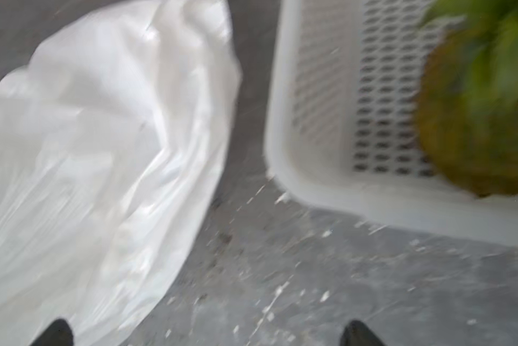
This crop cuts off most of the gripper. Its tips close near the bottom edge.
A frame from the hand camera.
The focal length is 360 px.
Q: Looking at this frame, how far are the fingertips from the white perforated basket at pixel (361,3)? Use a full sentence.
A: The distance from the fingertips to the white perforated basket at pixel (361,3) is 33.8 centimeters.
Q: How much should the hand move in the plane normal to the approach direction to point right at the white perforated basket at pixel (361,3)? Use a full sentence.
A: Aligning the claw with the white perforated basket at pixel (361,3) in the end effector's frame takes 14.3 centimeters to the right and 3.3 centimeters up.
